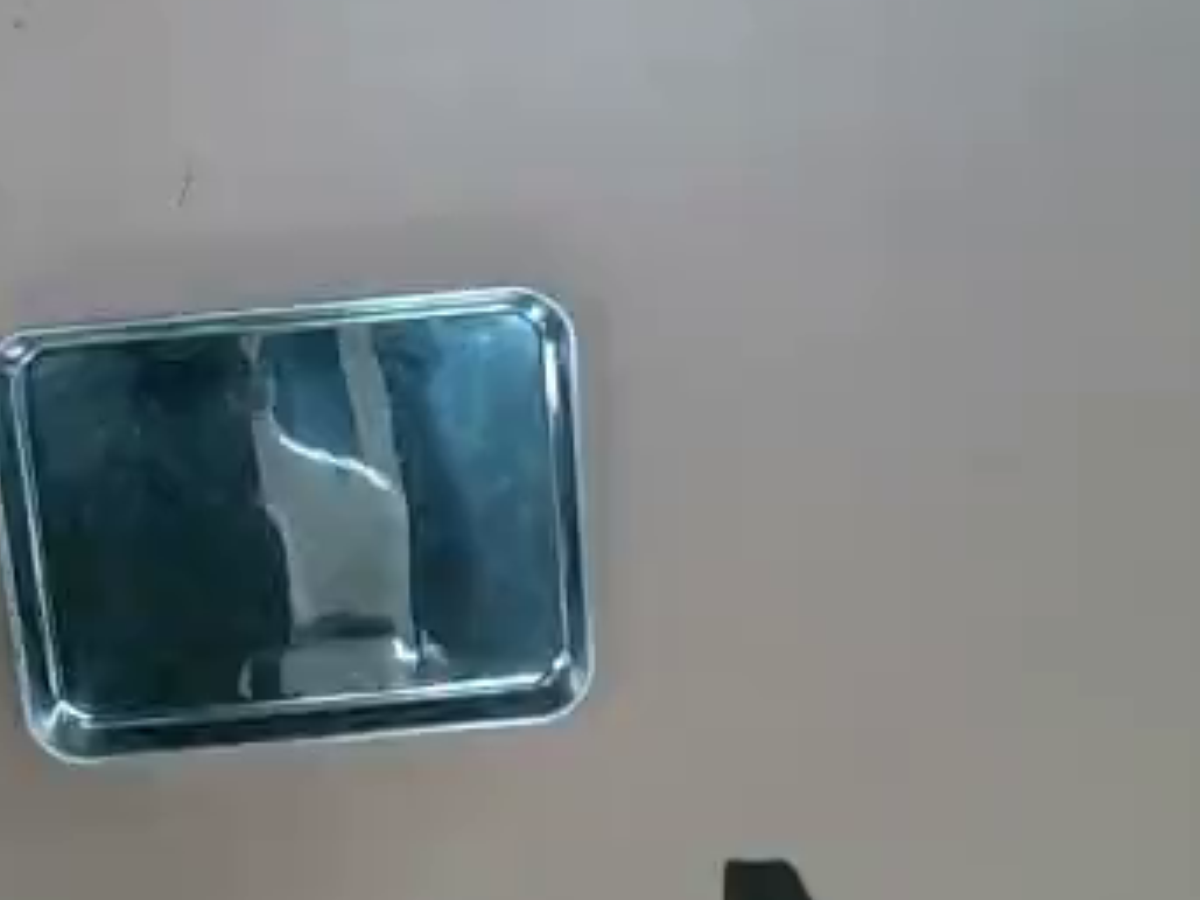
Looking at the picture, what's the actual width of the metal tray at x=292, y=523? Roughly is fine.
0.27m

